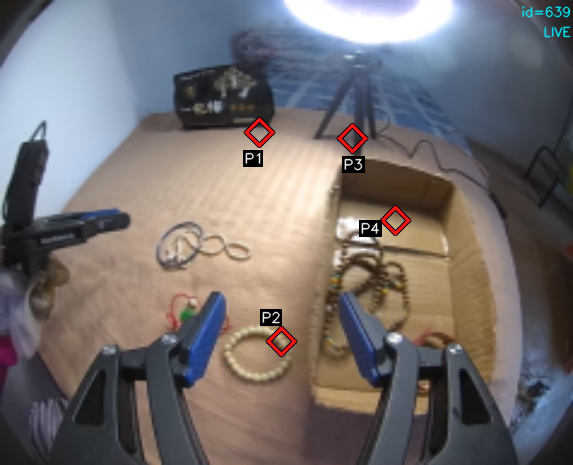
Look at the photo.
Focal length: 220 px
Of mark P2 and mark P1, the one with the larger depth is mark P1.
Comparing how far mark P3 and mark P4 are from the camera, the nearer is mark P4.
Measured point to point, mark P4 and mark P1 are 33cm apart.
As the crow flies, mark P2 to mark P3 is 39cm.
